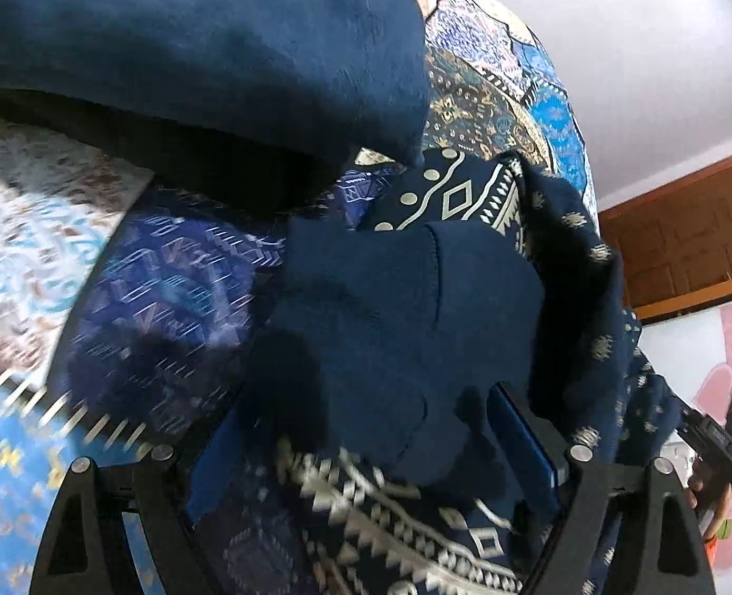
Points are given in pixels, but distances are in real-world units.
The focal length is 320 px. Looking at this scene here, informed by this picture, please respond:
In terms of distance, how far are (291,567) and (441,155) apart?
0.202 meters

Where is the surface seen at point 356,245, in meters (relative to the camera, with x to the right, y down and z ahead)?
(-0.003, -0.018, 0.109)

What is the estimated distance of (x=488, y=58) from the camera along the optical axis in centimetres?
33.3

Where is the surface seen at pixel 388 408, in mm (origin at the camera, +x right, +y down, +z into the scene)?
(7, 36, 100)

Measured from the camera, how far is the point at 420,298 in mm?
107

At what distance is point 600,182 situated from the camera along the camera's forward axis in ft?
5.191

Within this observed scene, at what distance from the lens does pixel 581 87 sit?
39.85 inches

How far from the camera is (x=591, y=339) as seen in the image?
0.119 m

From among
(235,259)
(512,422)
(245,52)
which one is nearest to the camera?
(245,52)

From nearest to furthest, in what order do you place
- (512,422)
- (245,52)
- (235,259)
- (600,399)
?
(245,52)
(512,422)
(600,399)
(235,259)

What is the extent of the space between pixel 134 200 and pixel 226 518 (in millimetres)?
156

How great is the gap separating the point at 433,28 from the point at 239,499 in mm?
491

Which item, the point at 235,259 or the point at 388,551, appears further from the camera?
the point at 235,259

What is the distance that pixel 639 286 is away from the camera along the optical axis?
1.413 metres

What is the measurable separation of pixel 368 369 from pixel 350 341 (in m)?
0.010

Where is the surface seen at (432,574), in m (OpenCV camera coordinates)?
(0.025, 0.106, 0.088)

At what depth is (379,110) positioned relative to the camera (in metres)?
0.087

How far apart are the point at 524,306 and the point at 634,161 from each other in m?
2.104

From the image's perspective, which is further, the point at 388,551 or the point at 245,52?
the point at 388,551

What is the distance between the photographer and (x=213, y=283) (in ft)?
0.451

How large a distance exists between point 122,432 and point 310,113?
0.447 ft

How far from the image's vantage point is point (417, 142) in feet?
0.340

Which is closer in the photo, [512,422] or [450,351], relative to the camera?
[512,422]
